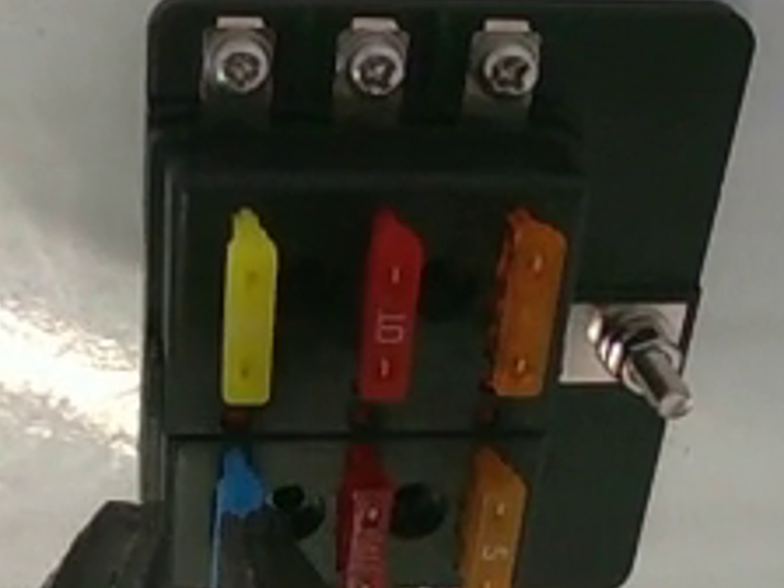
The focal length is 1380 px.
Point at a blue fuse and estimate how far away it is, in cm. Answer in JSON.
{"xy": [239, 481], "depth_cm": 15.7}
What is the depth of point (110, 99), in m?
0.160
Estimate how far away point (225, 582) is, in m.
0.139
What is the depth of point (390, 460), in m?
0.160
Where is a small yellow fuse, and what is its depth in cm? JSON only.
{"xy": [253, 264], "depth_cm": 14.3}
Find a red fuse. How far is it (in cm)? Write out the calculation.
Pixel: (393, 257)
Opposite edges: (378, 399), (400, 222)
Size in pixels = √((400 - 378)² + (399 - 222)²) = 178 px
Actual size ≈ 2.0 cm
Distance = focal length · actual size / size in pixels = 1380 · 2.0 / 178 = 15.5 cm
